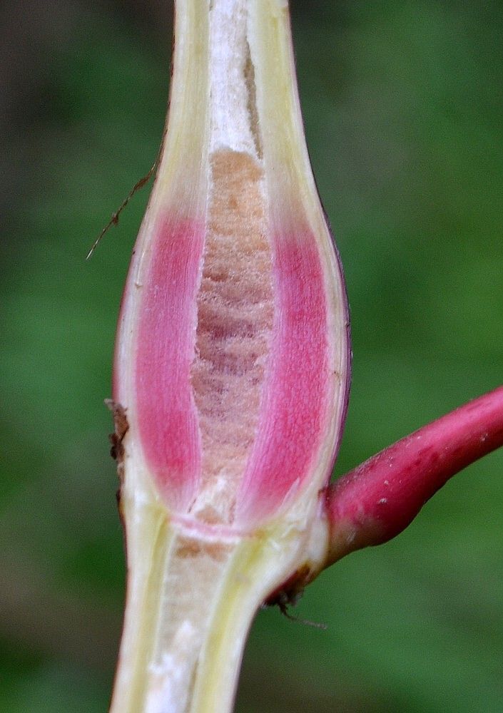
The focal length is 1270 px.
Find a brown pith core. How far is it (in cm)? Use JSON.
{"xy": [231, 327], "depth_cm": 8.6}
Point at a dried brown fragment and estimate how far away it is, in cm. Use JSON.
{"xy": [118, 433], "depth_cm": 8.0}
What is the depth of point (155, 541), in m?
0.078
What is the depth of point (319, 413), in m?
0.080
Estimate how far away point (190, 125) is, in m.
0.084
